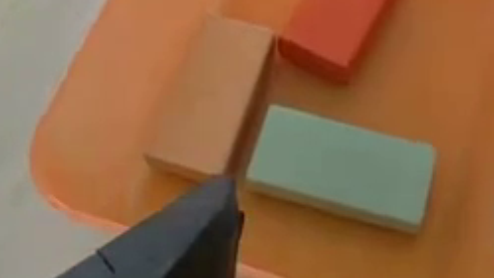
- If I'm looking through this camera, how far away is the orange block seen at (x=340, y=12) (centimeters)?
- 23.9 centimeters.
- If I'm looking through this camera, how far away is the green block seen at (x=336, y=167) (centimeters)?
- 21.6 centimeters.
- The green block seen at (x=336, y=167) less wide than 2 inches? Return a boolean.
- True
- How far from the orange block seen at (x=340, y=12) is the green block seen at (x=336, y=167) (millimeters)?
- 60 millimeters.
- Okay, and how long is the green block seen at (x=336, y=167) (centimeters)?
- 5.9 centimeters.
